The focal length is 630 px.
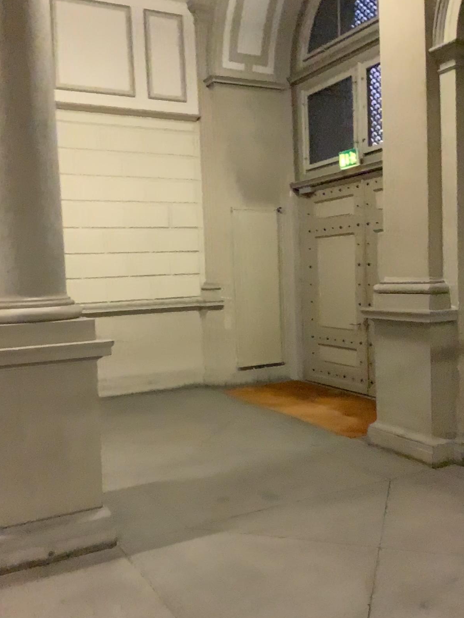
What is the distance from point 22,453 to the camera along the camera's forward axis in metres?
3.73

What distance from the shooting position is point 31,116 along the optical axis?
3799mm

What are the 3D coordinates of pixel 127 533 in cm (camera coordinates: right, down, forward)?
(-68, 146, 407)

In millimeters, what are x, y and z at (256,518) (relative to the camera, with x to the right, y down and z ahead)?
(168, 1421, 4239)

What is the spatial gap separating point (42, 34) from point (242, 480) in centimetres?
348

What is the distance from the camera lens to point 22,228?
3780 millimetres

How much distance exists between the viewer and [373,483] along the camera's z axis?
15.9ft

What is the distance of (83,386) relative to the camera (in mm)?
3900

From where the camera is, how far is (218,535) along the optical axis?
3985 millimetres

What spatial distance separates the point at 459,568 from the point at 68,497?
2.33m

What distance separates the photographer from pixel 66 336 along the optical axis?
3.85 meters

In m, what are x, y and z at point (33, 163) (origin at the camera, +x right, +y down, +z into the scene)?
(-1.20, -0.88, 3.80)

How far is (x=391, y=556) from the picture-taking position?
11.9 ft

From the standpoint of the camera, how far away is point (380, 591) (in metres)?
3.26
